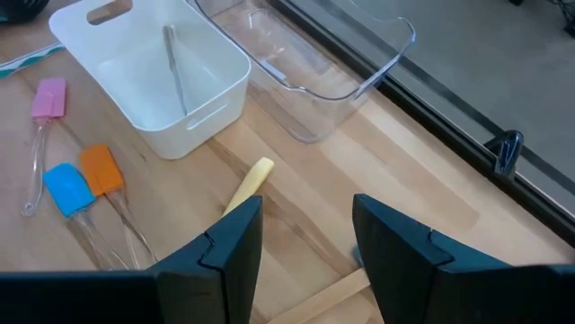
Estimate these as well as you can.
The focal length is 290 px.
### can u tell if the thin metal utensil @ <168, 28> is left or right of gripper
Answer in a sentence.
The lateral correction needed for the thin metal utensil @ <168, 28> is to the left.

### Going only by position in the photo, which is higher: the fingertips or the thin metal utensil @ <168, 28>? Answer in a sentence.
In the photo, the thin metal utensil @ <168, 28> appears higher than the fingertips.

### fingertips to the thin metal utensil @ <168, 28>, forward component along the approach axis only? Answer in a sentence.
Depth-wise, along the approach, the thin metal utensil @ <168, 28> lies in front of the fingers by 35 cm.

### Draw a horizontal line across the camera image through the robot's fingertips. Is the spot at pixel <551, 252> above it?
No.

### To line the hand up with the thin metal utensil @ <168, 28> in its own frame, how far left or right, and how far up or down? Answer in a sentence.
It's 18 cm left and 8 cm up in the gripper's frame.

